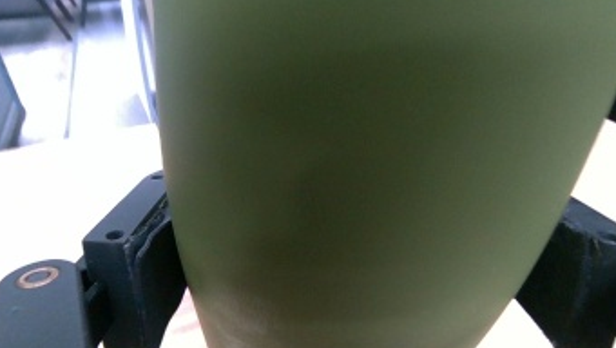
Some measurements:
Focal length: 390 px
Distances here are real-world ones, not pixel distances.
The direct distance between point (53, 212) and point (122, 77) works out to 7.0 feet.
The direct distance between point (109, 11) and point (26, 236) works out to 11.6 feet.
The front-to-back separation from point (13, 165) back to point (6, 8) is 6.5 feet.
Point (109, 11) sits 10.7 feet from the camera.
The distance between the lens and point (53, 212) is 1.1 feet.
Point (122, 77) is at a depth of 7.3 feet.
